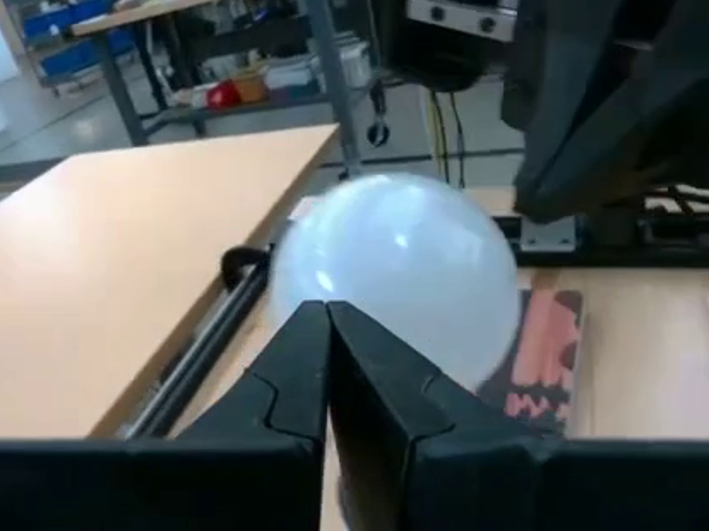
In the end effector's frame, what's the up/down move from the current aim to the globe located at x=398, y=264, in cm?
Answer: Up by 0.4 centimeters
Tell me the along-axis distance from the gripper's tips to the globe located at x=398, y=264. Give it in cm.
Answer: 2.1 centimeters
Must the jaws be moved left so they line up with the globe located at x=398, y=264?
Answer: No
